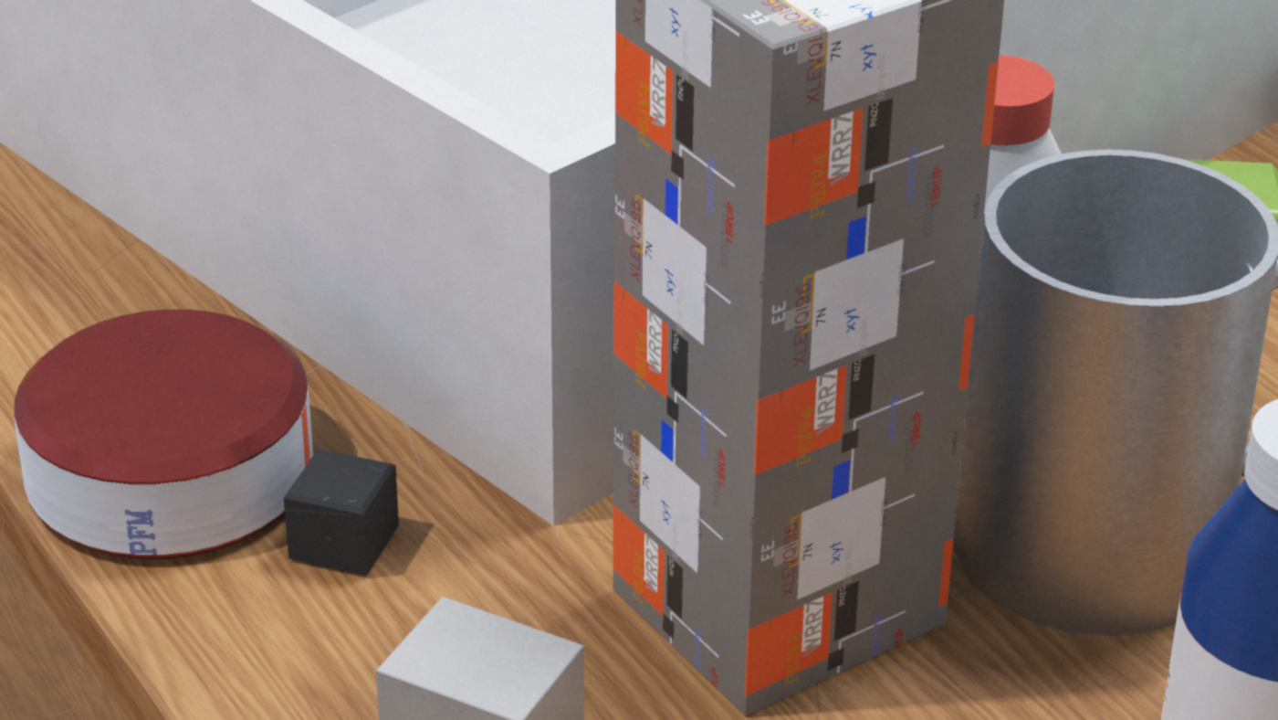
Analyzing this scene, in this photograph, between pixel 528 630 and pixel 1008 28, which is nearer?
pixel 528 630

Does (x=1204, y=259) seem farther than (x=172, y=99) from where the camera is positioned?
No

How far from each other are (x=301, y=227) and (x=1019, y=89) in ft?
0.733

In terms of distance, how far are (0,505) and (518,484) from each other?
15.8 centimetres

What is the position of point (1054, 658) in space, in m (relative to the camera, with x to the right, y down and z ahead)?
(0.115, 0.082, 0.757)

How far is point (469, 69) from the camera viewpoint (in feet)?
3.352

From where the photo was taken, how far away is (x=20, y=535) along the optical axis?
32.20 inches

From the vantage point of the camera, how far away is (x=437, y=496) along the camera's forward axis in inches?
32.06

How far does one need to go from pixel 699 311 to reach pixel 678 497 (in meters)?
0.064

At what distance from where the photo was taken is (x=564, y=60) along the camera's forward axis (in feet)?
3.374

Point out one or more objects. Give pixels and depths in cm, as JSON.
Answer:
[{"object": "block", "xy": [341, 512], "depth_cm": 77.1}]

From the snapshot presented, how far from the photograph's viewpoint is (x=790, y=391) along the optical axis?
0.682m

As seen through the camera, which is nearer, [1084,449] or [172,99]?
[1084,449]

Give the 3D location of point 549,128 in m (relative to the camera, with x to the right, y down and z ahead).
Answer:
(-0.032, -0.083, 0.987)

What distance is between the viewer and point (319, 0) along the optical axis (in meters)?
1.045

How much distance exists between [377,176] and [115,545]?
0.427 feet

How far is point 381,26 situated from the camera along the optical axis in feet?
3.443

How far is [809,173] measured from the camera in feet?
2.123
